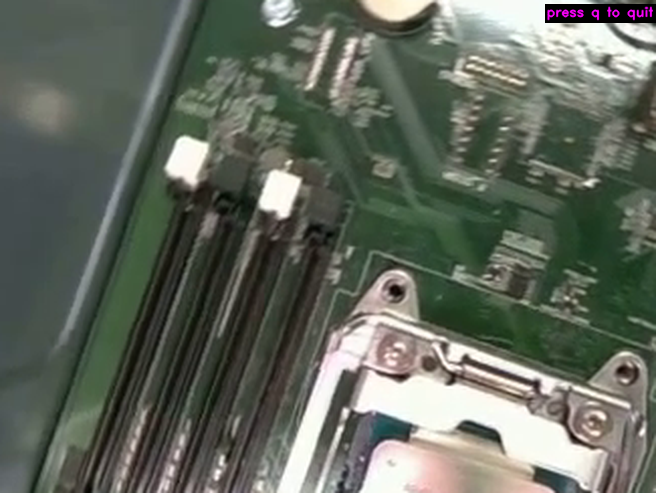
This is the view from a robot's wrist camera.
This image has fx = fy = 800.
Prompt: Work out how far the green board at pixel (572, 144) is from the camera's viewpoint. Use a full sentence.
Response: The green board at pixel (572, 144) appears at a camera distance of 17.9 cm.

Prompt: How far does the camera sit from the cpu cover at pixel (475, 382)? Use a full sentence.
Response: The cpu cover at pixel (475, 382) lies at roughly 17.6 cm from the camera.

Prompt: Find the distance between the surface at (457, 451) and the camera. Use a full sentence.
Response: The estimated depth of the surface at (457, 451) from the camera is 17.4 cm.

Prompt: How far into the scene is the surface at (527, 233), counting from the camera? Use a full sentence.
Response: The surface at (527, 233) lies at roughly 18.0 cm from the camera.

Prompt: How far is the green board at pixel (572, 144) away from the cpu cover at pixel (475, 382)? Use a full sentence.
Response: Between the green board at pixel (572, 144) and the cpu cover at pixel (475, 382), the distance is 5.8 cm.

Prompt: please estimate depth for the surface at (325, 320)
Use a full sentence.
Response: The image puts the surface at (325, 320) at a depth of 18.3 cm.

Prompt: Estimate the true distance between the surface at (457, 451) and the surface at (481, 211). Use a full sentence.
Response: Measured in 3D, the distance from the surface at (457, 451) to the surface at (481, 211) is 5.4 cm.

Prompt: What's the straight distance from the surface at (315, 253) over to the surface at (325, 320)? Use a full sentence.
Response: The straight-line distance between the surface at (315, 253) and the surface at (325, 320) is 1.6 cm.

